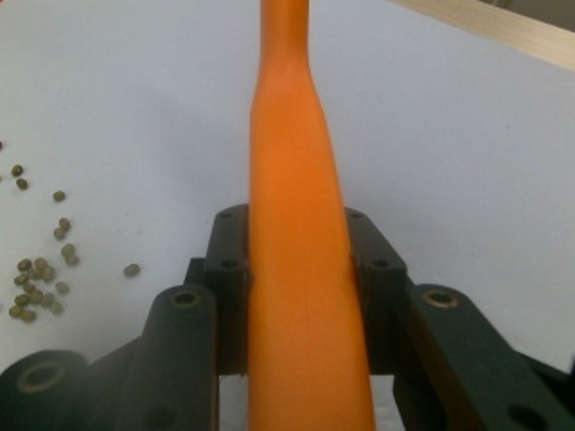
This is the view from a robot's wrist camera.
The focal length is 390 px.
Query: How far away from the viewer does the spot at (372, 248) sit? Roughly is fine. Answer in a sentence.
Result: In this image, the depth of the spot at (372, 248) is roughly 84 mm.
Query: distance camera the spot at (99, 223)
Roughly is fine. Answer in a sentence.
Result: The z-distance from the camera to the spot at (99, 223) is 160 mm.
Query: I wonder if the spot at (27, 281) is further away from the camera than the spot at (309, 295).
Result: yep
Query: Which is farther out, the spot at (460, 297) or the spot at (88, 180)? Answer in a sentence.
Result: Depth comparison of the spot at (460, 297) and the spot at (88, 180): the farther is the spot at (88, 180).
